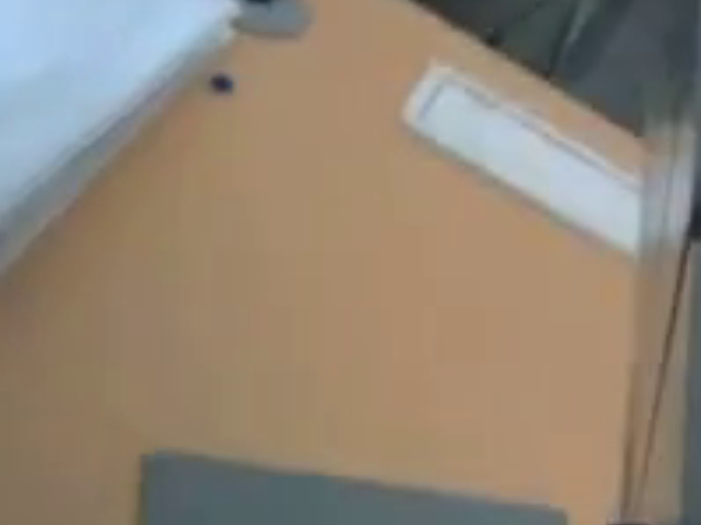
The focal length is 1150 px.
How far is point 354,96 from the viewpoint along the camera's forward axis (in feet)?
2.16

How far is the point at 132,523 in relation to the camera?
0.42m

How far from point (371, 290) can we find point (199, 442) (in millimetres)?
133

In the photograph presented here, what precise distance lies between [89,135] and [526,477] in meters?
0.23

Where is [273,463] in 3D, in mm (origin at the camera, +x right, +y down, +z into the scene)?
(-29, 79, 457)

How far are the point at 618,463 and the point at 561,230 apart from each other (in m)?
0.16

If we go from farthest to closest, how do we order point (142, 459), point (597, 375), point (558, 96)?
point (558, 96)
point (597, 375)
point (142, 459)

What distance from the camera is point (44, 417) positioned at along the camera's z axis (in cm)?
43.7

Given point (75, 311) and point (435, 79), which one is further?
point (435, 79)

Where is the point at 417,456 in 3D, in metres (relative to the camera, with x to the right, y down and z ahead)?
(0.030, 0.083, 0.488)

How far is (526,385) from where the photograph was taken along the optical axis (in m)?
0.55

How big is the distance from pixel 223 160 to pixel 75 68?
3.20 inches

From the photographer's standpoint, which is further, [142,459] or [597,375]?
[597,375]

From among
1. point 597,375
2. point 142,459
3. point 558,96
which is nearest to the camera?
point 142,459

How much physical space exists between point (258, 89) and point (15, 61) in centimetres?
14.6

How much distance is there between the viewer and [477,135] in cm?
67.7

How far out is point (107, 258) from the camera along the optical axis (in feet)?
1.65

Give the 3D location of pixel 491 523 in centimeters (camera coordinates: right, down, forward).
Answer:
(6.0, 11.0, 47.4)

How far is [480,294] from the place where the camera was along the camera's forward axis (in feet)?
1.91

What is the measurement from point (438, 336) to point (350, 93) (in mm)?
177

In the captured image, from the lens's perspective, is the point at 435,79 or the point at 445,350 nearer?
the point at 445,350

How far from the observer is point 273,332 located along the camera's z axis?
508 mm

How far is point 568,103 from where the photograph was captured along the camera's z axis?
2.445 ft
